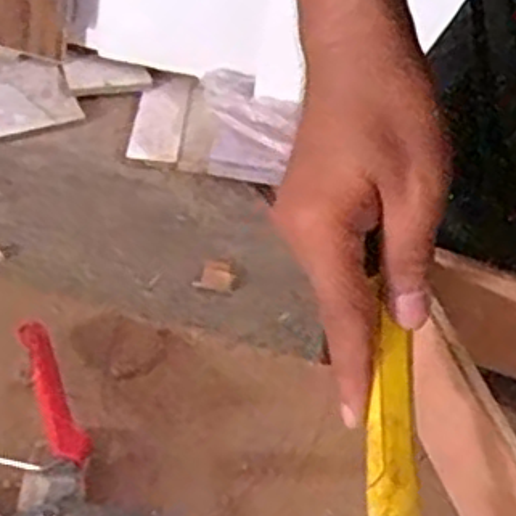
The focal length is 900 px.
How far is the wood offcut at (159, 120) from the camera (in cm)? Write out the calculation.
Edges: (169, 76), (150, 163)
True size: about 17.9 cm
Apparent size = sqrt((169 - 150)^2 + (163 - 76)^2) = 89 px
Distance = focal length * true size / apparent size = 900 * 17.9 / 89 = 181.0 cm
